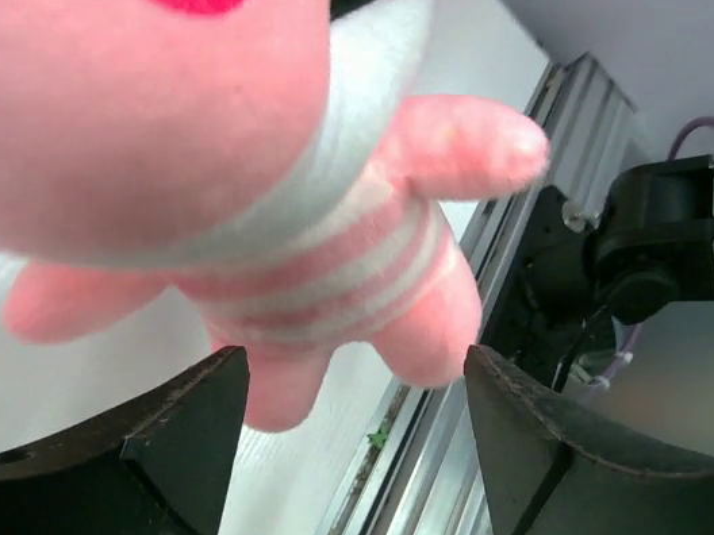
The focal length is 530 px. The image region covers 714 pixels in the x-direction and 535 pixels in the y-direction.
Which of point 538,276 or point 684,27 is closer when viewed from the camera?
point 538,276

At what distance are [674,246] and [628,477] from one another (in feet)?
0.916

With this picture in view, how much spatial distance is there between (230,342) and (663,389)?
0.474m

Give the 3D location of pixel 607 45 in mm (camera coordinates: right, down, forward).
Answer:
(263, -233, 553)

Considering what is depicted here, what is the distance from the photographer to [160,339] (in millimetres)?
271

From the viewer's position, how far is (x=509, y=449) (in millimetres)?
99

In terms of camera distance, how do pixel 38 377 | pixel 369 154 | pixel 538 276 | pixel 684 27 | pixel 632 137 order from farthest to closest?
pixel 632 137, pixel 684 27, pixel 538 276, pixel 38 377, pixel 369 154

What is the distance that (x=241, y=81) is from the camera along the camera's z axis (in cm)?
7.8

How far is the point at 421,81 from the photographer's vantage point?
428mm

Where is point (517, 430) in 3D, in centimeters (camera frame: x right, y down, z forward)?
(2.9, 3.0, 9.4)

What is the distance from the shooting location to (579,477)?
0.213 feet

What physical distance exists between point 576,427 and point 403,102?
0.082 meters

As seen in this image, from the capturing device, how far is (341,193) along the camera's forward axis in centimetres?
12.0

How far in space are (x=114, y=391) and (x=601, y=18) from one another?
1.828 ft

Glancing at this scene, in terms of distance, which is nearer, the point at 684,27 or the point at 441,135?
the point at 441,135

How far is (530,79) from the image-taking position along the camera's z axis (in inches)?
20.10

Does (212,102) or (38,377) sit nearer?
(212,102)

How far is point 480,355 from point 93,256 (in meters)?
0.089

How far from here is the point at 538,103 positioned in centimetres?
52.1

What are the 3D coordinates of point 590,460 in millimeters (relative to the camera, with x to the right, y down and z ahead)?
(30, 25, 66)

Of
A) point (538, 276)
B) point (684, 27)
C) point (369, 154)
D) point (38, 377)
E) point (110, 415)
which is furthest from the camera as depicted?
point (684, 27)

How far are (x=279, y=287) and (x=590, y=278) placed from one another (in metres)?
0.285

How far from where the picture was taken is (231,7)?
7.4 cm
